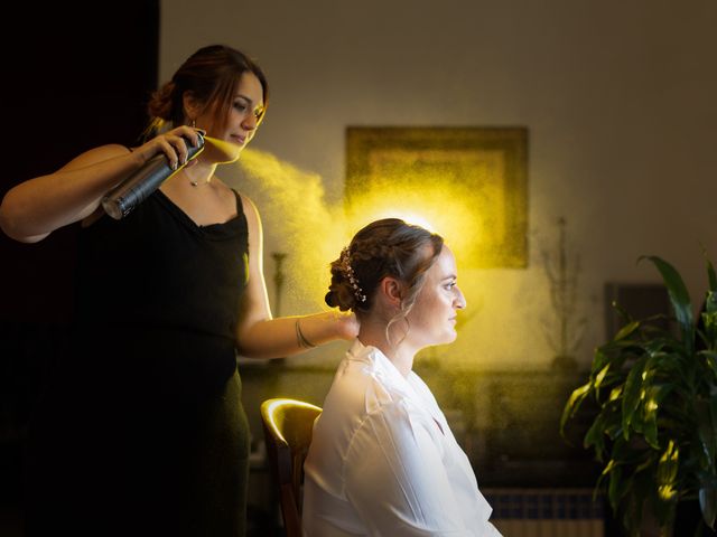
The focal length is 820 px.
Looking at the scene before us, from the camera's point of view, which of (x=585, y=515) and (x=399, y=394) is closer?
(x=399, y=394)

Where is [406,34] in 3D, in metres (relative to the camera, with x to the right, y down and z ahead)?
(0.21, -1.06, 3.69)

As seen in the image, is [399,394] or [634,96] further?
[634,96]

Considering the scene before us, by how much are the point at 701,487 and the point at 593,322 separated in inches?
62.8

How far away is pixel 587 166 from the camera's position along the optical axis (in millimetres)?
3809

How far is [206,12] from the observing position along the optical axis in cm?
344

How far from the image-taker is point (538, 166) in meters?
3.80

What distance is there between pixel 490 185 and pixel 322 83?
0.87m

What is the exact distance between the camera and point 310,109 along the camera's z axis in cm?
358

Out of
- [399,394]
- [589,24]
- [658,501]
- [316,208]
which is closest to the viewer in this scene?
[399,394]

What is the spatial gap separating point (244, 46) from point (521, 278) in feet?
5.21

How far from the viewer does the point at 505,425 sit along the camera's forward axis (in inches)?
140

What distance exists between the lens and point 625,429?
7.07 feet

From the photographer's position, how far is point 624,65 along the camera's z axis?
12.5 ft

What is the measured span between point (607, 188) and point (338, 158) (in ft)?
4.19

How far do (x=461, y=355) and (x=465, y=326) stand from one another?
14cm

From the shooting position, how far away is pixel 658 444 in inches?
88.4

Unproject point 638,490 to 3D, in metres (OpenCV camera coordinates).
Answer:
(0.79, 0.63, 2.31)

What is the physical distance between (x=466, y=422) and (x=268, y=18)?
194cm

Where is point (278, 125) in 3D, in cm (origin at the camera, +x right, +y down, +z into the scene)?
(-34, -61, 351)

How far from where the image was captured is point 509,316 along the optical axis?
12.1 feet

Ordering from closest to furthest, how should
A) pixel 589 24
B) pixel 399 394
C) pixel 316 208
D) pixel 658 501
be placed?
pixel 399 394
pixel 658 501
pixel 316 208
pixel 589 24

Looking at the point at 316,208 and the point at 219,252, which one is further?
the point at 316,208
